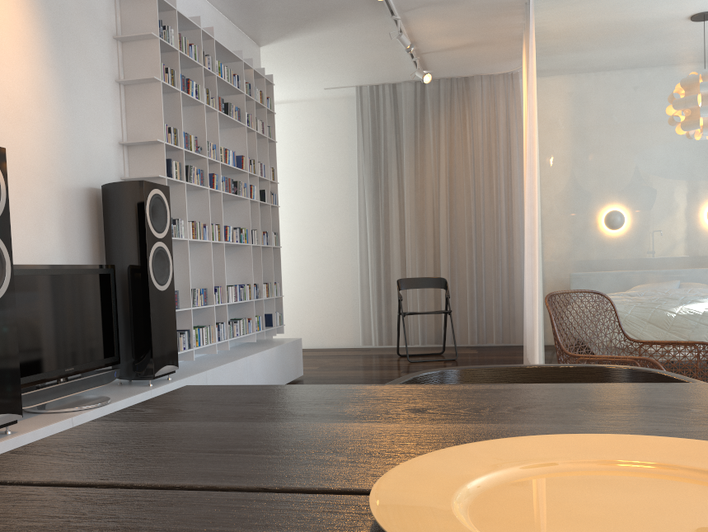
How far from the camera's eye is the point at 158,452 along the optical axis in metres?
0.73

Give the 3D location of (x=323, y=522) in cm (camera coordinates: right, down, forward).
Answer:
(-2, 18, 50)

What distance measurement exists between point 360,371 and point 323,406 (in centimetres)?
528

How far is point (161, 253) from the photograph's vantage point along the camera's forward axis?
12.1 feet

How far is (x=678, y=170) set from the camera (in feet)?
14.2

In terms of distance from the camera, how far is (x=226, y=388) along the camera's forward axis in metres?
1.13

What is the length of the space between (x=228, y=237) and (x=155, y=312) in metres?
1.37

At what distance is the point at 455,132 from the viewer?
298 inches

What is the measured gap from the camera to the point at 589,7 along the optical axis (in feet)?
14.6

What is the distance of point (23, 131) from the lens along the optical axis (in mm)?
3188

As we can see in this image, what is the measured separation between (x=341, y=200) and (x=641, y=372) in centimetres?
701

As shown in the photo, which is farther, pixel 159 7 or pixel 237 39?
pixel 237 39

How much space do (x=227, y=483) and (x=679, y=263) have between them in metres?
4.25

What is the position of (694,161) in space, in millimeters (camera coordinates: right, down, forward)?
(1997, -611, 4319)

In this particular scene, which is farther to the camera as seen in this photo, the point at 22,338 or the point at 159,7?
the point at 159,7

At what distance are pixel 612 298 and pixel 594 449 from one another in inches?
158

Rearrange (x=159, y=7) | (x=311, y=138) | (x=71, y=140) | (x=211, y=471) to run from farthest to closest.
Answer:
(x=311, y=138)
(x=159, y=7)
(x=71, y=140)
(x=211, y=471)

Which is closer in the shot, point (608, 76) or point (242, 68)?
point (608, 76)

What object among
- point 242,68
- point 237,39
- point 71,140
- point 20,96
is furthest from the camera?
point 237,39

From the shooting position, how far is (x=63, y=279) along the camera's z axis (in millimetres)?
3078

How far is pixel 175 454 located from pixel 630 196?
4150 mm

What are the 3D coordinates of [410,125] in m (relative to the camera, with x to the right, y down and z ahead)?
(0.59, -1.45, 7.66)

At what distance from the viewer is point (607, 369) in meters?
1.28
